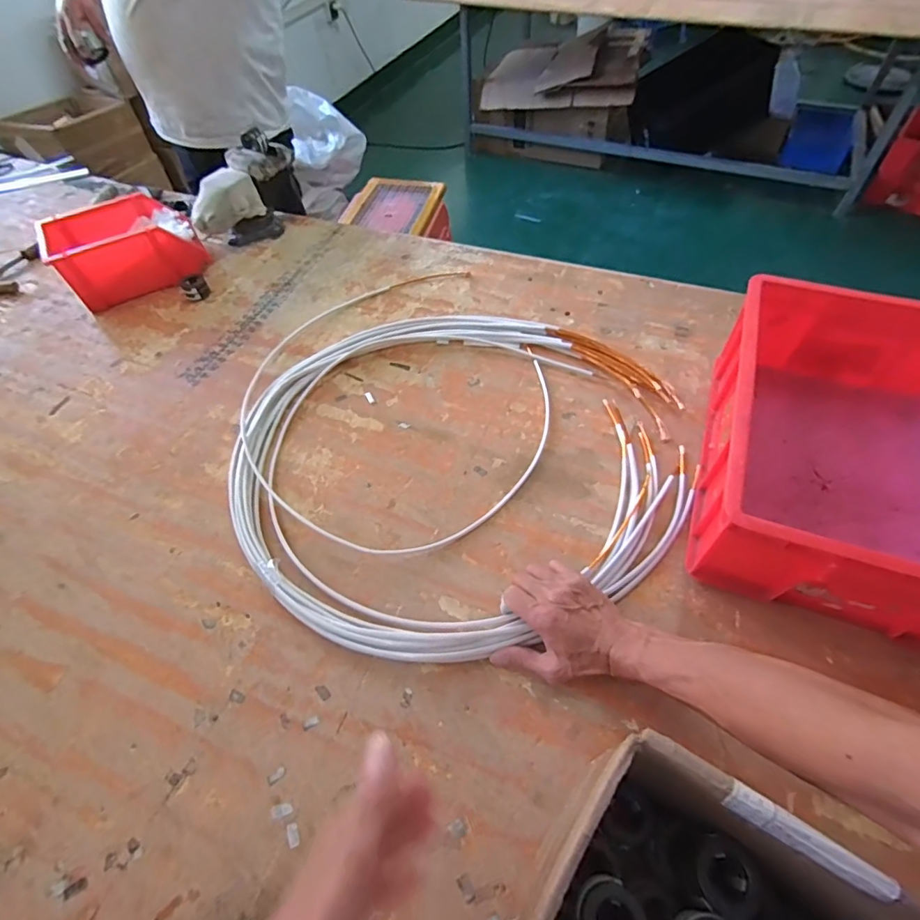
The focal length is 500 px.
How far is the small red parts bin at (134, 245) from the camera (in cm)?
93.3
